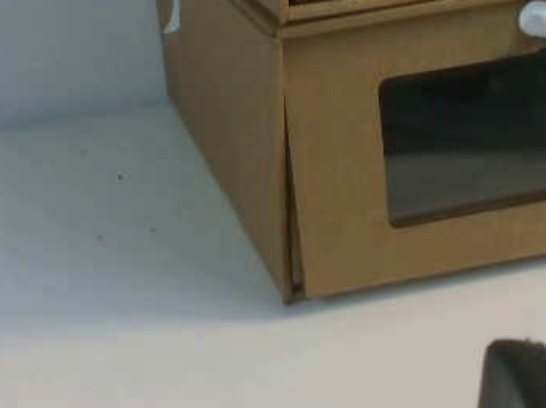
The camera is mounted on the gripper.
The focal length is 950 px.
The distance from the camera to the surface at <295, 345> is 43.0 cm.
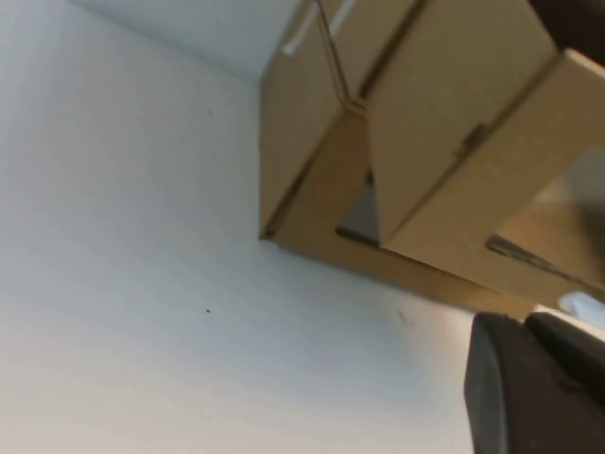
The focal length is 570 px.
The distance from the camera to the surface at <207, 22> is 61.9 cm.
